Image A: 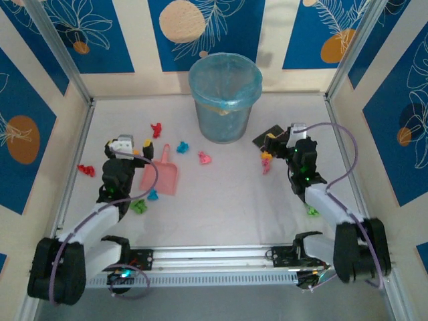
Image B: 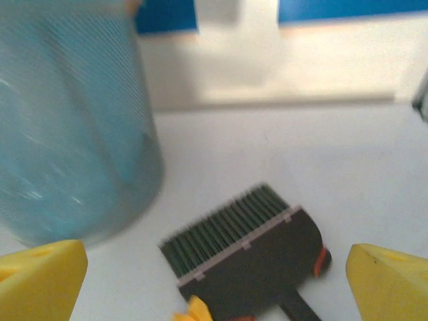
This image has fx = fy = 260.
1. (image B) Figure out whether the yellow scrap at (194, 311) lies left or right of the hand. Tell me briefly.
Hmm, left.
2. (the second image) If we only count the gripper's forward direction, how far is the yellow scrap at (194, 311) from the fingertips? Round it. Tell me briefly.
7 cm.
